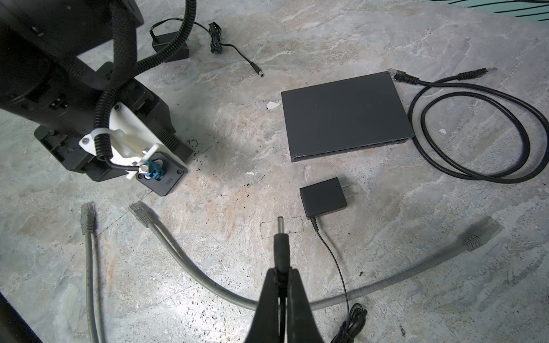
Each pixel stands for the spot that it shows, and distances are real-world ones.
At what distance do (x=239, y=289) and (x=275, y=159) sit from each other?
16.0 cm

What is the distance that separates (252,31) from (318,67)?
160 mm

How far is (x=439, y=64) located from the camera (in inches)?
12.07

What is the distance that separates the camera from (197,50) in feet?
1.242

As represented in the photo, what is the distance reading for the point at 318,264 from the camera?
0.229 metres

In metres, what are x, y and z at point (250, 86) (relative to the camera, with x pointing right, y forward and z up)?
(-0.055, 0.333, 0.131)

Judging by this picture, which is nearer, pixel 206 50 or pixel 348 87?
pixel 348 87

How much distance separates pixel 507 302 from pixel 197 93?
479 millimetres

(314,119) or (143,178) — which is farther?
(314,119)

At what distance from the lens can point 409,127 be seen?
24.8 cm

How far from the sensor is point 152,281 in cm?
24.2

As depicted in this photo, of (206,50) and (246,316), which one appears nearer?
(246,316)

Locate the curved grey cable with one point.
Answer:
(386, 282)

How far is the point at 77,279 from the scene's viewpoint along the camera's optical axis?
0.253 m

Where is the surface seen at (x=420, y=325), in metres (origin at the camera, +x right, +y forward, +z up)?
(0.142, 0.199, -0.152)

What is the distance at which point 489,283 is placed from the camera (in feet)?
0.673

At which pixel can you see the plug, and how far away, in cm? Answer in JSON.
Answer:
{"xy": [282, 243], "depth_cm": 9.3}

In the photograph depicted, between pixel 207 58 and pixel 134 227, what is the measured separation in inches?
11.74

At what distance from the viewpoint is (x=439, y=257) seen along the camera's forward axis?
0.701ft

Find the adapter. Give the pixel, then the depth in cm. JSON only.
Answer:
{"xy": [323, 198], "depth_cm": 23.1}
